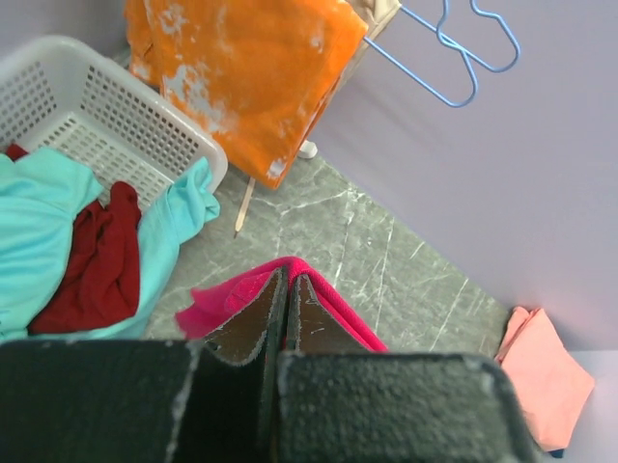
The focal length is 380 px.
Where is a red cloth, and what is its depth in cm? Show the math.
Position in the image: (98, 294)
Endpoints: (70, 254), (138, 284)
Size in pixels = √((138 - 70)² + (284 - 254)²) = 74 px
True size ≈ 7.9 cm
Depth = focal length × true size / size in pixels = 380 × 7.9 / 74 = 40.6 cm
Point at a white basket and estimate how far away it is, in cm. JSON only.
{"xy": [70, 100], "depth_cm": 50.9}
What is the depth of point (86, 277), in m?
0.399
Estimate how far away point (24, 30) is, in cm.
41.5
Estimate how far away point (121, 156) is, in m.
0.544
